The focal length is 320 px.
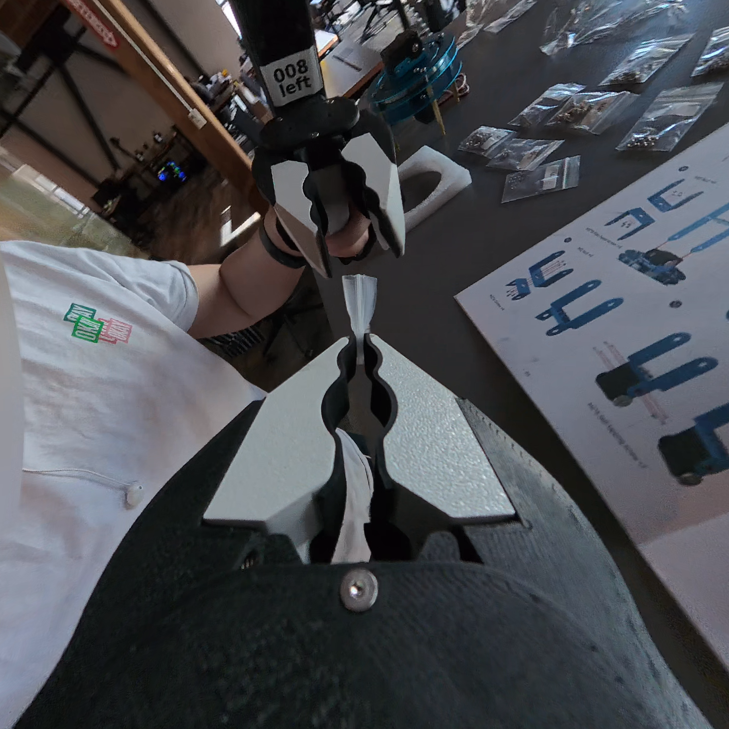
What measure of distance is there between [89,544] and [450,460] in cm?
29.5

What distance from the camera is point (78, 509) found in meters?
0.24

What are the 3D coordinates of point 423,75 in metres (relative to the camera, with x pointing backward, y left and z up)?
(-0.372, -0.068, 0.333)

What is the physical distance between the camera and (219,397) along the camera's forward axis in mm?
329

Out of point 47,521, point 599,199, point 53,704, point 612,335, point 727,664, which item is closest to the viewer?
point 53,704

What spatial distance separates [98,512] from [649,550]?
351 mm

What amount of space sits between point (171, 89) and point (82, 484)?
372.3cm

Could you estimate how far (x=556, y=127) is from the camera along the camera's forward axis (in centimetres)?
32.2

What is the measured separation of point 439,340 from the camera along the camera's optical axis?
0.899ft

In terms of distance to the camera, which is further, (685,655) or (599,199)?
(599,199)

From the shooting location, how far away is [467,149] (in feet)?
1.26

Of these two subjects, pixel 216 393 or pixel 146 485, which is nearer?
pixel 146 485

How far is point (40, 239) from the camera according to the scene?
8.649 ft

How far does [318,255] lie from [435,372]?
0.443 ft

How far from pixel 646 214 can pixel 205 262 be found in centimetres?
483.2

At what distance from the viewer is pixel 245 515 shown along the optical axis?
65mm

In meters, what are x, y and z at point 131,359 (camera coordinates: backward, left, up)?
(-0.285, 0.207, 0.004)

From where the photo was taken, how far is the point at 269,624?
0.05m

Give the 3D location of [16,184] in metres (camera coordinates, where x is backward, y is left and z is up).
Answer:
(-2.704, 2.919, 1.507)

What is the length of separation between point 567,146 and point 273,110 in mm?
269

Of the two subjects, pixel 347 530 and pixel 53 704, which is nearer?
pixel 53 704

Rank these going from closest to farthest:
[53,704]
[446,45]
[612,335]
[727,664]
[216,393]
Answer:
1. [53,704]
2. [727,664]
3. [612,335]
4. [216,393]
5. [446,45]

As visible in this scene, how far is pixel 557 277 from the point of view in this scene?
0.24 metres
